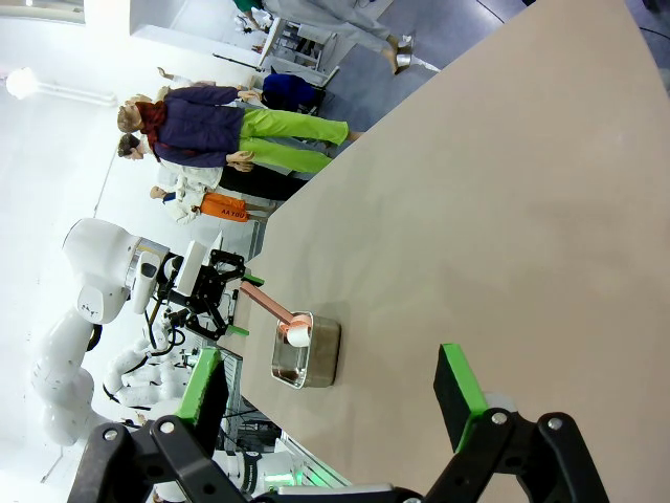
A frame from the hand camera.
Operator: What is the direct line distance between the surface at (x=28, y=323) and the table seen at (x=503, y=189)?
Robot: Around 5.14 m
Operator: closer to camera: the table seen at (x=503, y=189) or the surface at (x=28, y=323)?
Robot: The table seen at (x=503, y=189)
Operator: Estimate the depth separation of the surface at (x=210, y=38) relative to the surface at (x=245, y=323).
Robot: Around 1.80 m
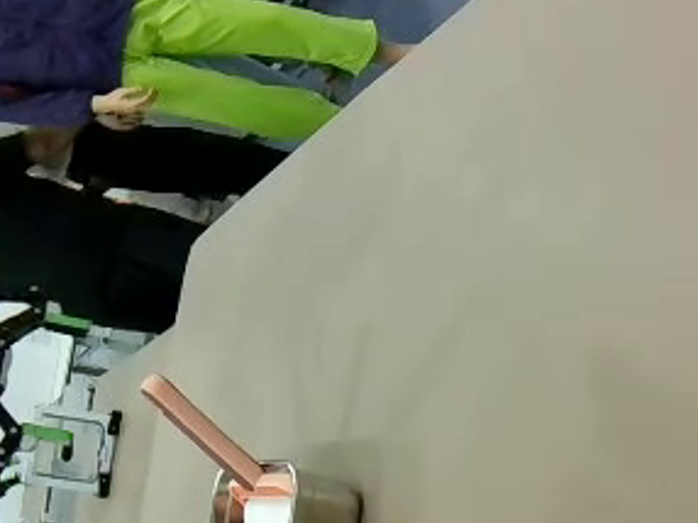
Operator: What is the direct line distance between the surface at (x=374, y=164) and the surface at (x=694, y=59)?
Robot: Around 0.36 m
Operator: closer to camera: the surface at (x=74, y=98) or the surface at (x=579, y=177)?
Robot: The surface at (x=579, y=177)
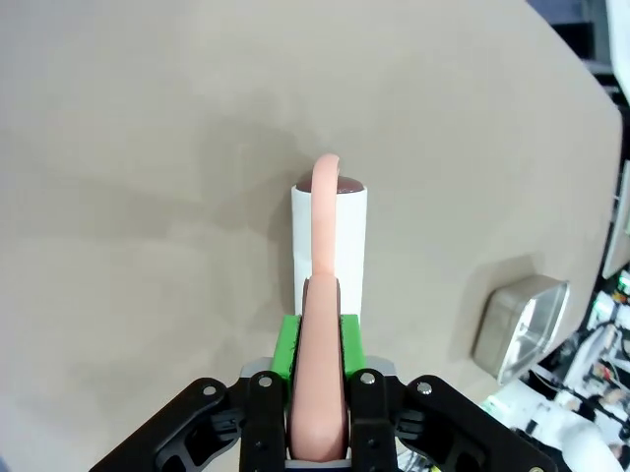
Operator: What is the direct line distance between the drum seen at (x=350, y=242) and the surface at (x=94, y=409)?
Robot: Around 0.21 m
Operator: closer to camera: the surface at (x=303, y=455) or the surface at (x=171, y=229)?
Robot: The surface at (x=303, y=455)
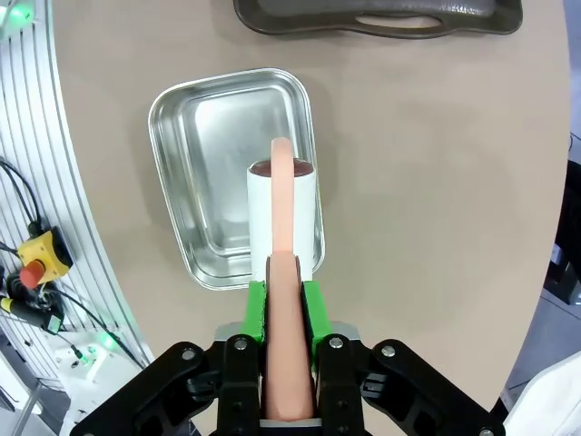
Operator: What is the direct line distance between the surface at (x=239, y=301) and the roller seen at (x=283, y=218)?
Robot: Around 0.23 m
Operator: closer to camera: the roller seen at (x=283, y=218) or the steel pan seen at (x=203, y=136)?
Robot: The roller
